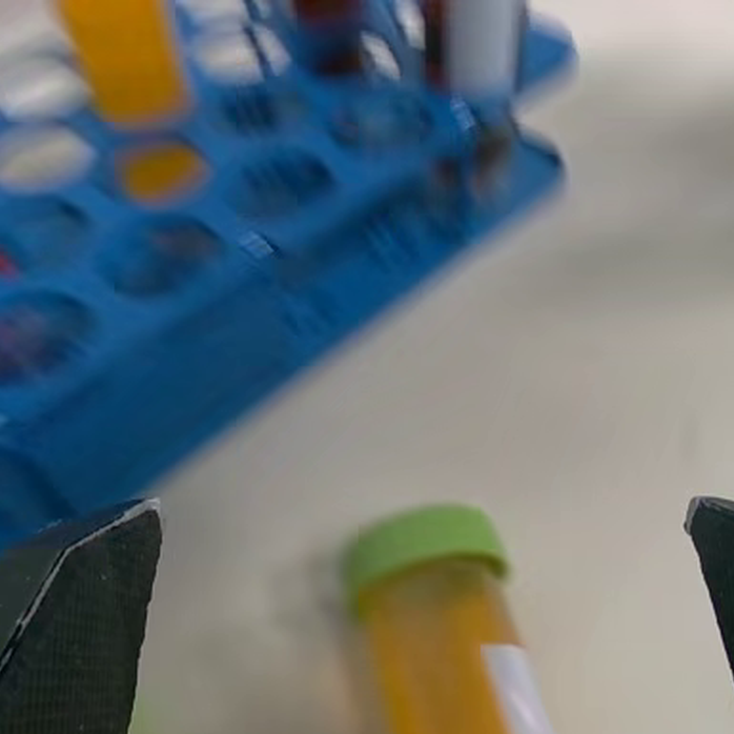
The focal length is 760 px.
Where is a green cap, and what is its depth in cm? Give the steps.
Location: (428, 542)
Opposite edges: (346, 561), (498, 535)
Span in pixels = √((498 − 346)² + (561 − 535)²) = 154 px
Actual span ≈ 3.3 cm
Depth = focal length × actual span ÷ span in pixels = 760 × 3.3 ÷ 154 = 16.3 cm
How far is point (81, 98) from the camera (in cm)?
22.8
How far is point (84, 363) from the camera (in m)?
0.173
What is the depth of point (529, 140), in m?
0.252
